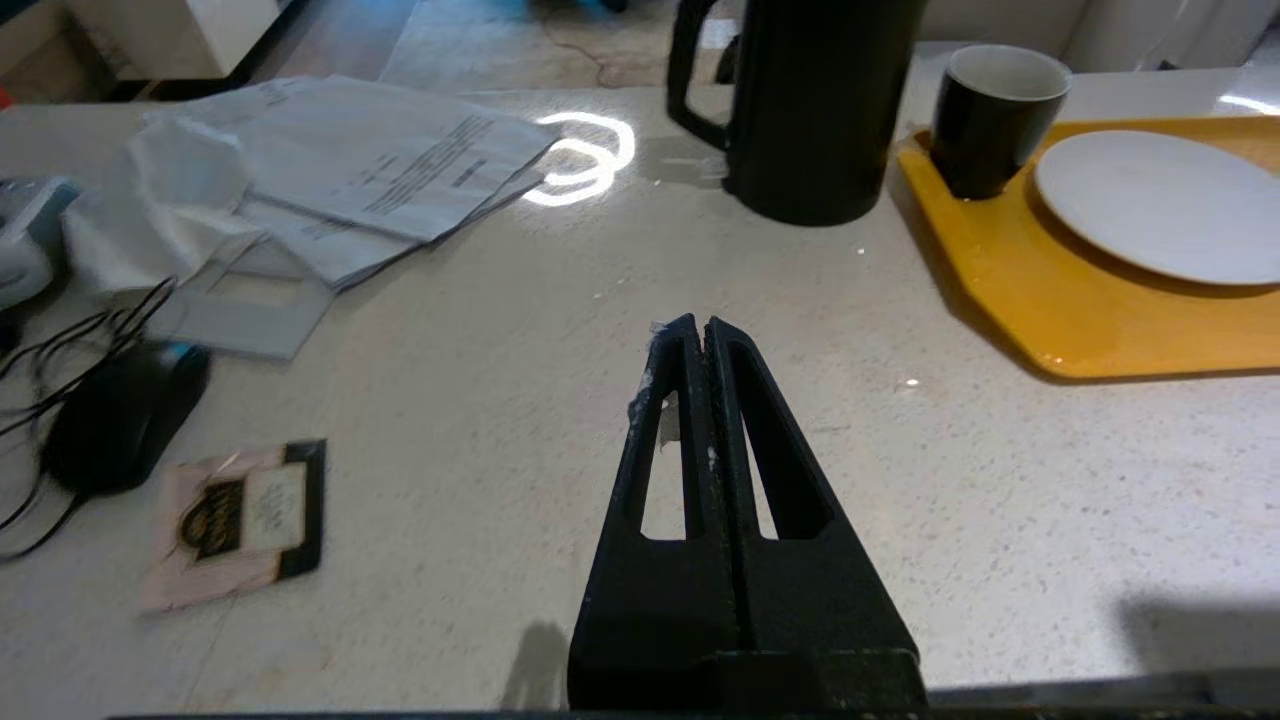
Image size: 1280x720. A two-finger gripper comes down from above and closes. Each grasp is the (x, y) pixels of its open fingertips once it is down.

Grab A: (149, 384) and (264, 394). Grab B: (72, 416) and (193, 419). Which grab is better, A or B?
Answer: B

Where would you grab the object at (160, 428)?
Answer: [[35, 453], [173, 446]]

